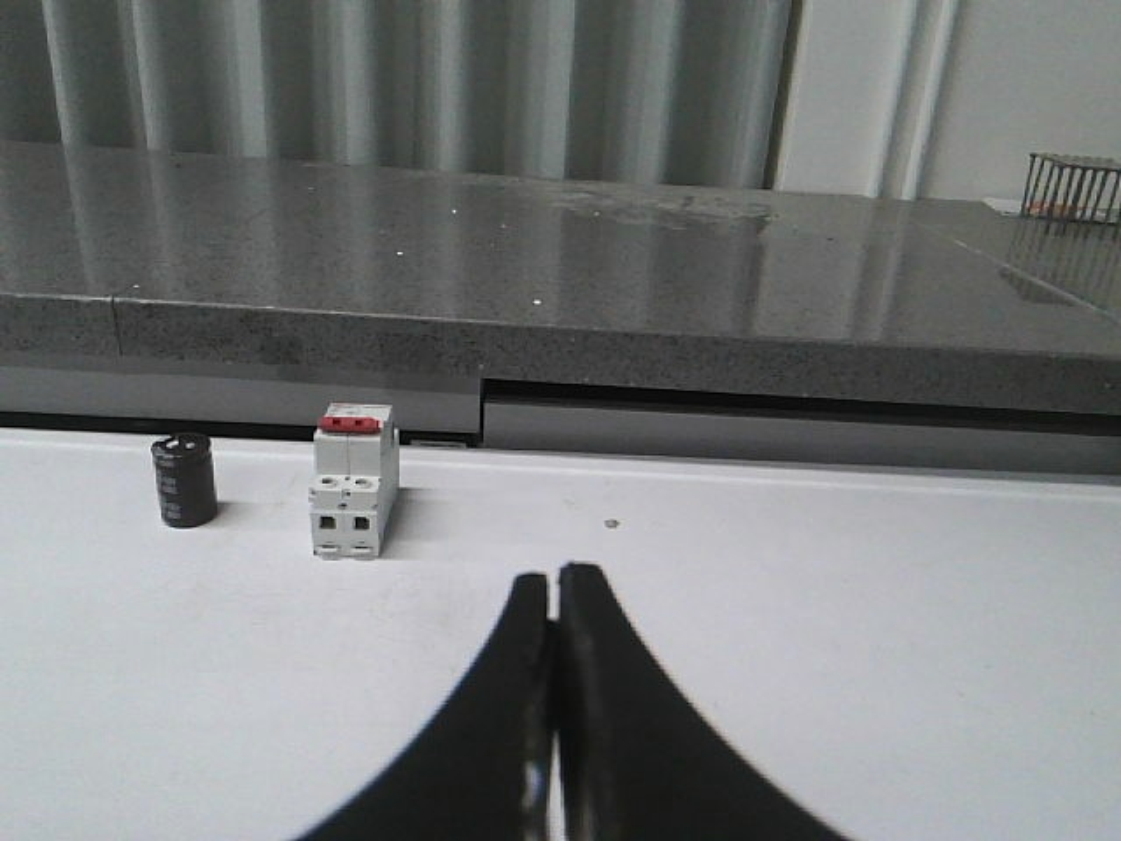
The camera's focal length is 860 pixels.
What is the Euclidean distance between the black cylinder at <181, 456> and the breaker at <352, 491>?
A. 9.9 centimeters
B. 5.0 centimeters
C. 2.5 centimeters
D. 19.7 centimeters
A. 9.9 centimeters
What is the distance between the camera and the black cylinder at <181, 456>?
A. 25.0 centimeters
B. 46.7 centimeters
B. 46.7 centimeters
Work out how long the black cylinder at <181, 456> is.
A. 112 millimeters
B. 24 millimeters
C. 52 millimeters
C. 52 millimeters
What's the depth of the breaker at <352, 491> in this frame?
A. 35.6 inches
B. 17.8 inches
B. 17.8 inches
